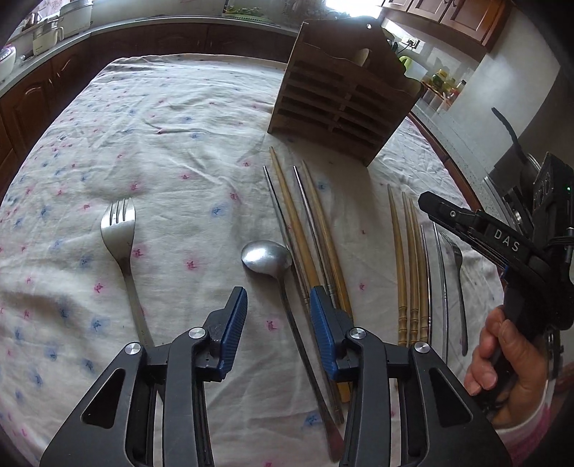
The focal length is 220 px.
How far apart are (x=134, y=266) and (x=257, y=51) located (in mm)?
1178

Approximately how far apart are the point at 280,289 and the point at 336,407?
9.5 cm

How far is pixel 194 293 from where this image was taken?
0.422 feet

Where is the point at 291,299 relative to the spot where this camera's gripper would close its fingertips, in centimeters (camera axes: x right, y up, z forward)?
(1.1, -0.8, 1.5)

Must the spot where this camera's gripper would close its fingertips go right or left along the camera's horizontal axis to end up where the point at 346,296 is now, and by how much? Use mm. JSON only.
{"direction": "right", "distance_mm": 53}

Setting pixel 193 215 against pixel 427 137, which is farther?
pixel 427 137

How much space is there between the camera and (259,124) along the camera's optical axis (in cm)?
24.3

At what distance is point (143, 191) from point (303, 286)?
145mm

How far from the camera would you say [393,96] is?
0.587 ft

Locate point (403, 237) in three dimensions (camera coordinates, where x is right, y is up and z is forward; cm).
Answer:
(14.1, -0.2, 21.7)

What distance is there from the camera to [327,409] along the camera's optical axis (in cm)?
11.0

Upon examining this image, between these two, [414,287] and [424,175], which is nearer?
[414,287]

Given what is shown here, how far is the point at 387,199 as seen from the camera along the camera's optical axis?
0.797 ft

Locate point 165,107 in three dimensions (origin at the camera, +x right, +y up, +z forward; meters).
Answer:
(-0.136, 0.158, 0.216)

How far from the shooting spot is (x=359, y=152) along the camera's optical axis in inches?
9.98

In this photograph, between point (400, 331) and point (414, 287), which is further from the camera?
point (414, 287)

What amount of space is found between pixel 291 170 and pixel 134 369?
20.4cm

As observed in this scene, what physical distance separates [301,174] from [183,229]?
0.416 ft

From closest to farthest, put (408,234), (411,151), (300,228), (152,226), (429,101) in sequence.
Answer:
(152,226) → (300,228) → (408,234) → (411,151) → (429,101)

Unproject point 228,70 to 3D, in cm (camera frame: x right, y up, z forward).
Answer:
(-8.8, 30.4, 32.0)

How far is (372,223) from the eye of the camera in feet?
0.692

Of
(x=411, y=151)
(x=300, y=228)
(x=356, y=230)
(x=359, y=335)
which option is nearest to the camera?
(x=359, y=335)

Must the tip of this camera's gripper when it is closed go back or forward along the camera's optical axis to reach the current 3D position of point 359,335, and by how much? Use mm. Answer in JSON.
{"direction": "back", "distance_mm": 55}

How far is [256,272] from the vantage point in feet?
0.487

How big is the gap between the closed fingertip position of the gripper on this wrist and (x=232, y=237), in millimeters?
52

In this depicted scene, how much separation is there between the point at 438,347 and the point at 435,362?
0.536 ft

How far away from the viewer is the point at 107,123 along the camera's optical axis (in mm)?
180
